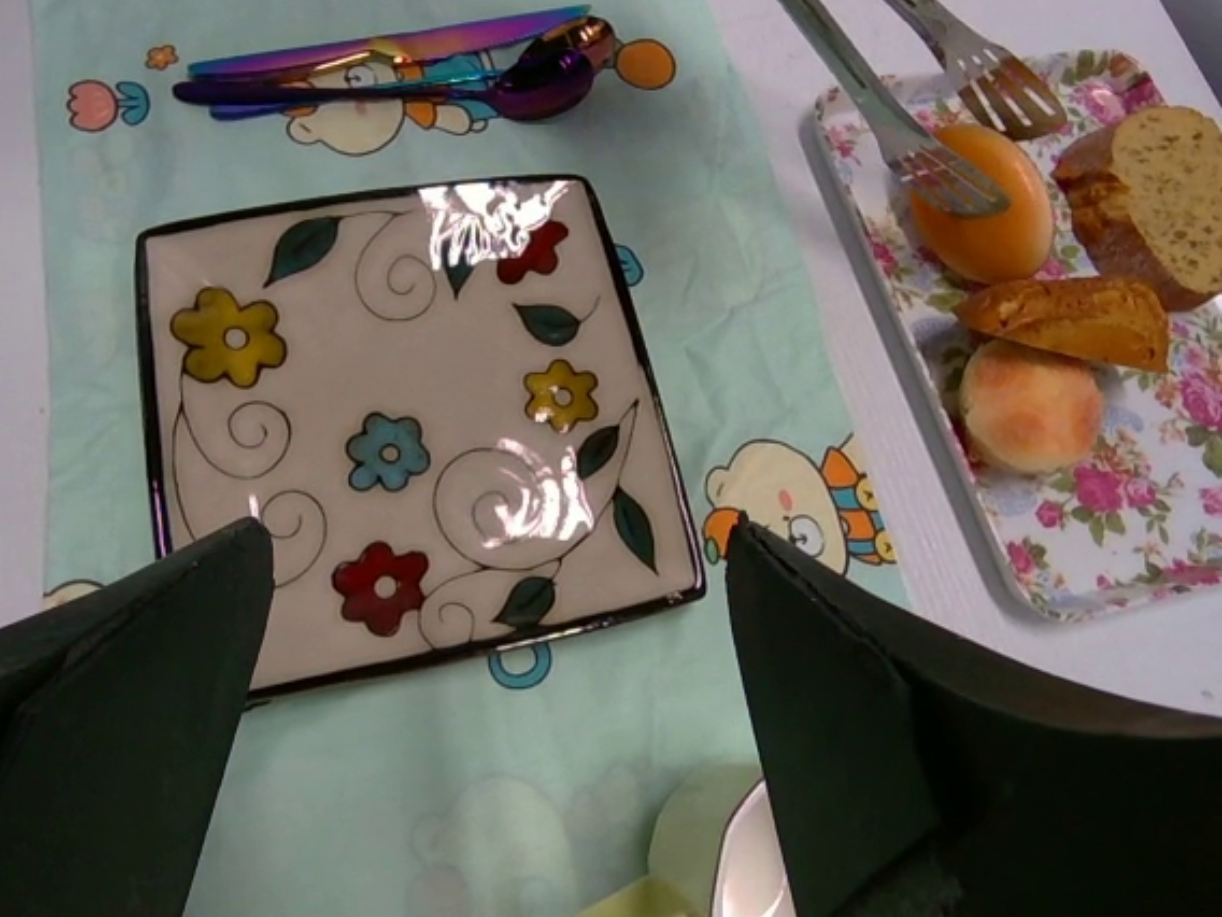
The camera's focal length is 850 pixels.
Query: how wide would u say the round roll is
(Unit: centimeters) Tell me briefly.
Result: The round roll is approximately 6.3 centimeters in width.
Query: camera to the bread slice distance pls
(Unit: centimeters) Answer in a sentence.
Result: The bread slice has a depth from the camera of 43.4 centimeters.
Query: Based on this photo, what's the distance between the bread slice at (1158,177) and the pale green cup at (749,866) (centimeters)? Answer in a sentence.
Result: Measured point to point, the bread slice and the pale green cup are 42.3 centimeters apart.
